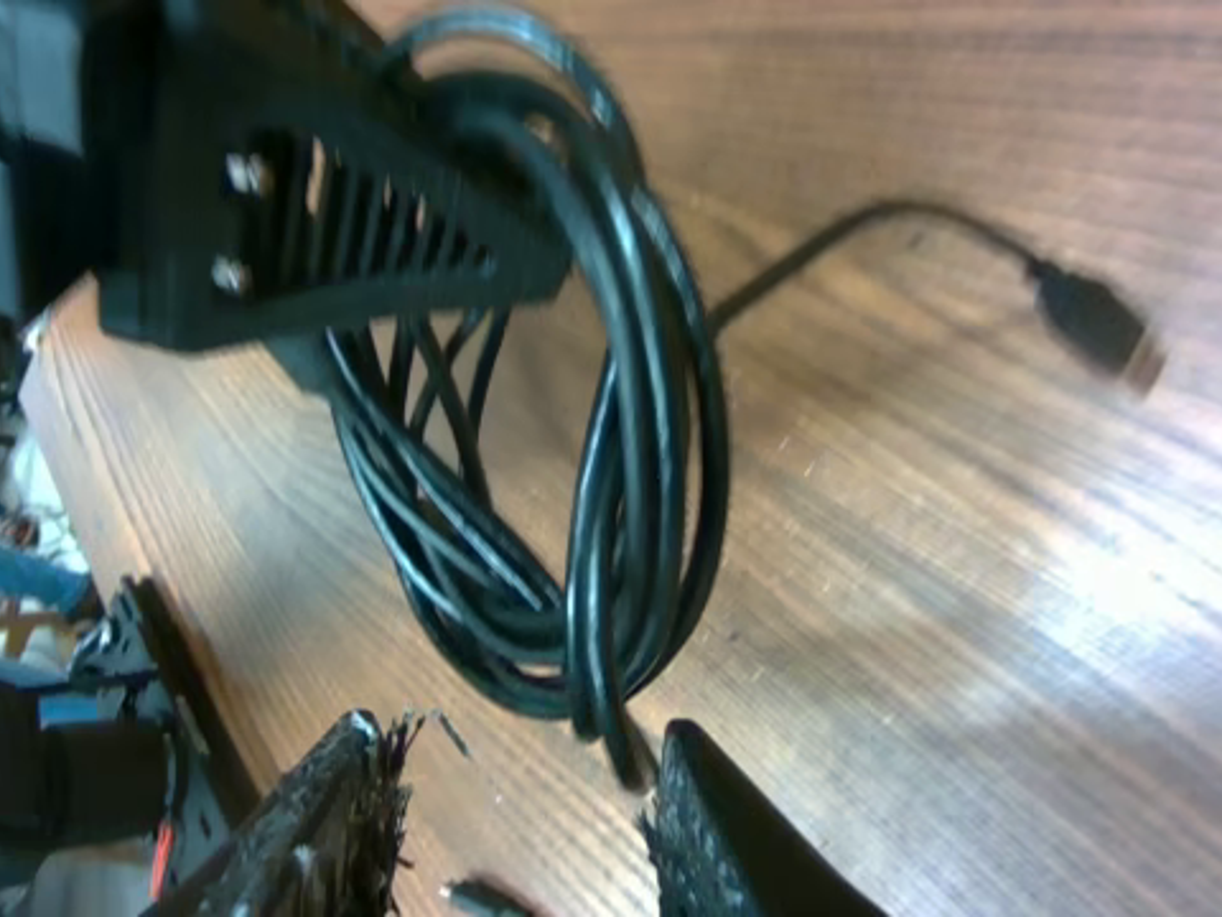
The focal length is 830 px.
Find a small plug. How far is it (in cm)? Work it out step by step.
Position in the image: (1101, 327)
Edges: (1034, 261), (1155, 381)
Apparent size = √((1155 − 1034)² + (381 − 261)²) = 170 px
Real size ≈ 4.6 cm
Distance = focal length × real size ÷ apparent size = 830 × 4.6 ÷ 170 = 22.5 cm
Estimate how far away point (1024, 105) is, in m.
0.25
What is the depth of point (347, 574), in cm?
42.2
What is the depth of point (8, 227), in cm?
11.8
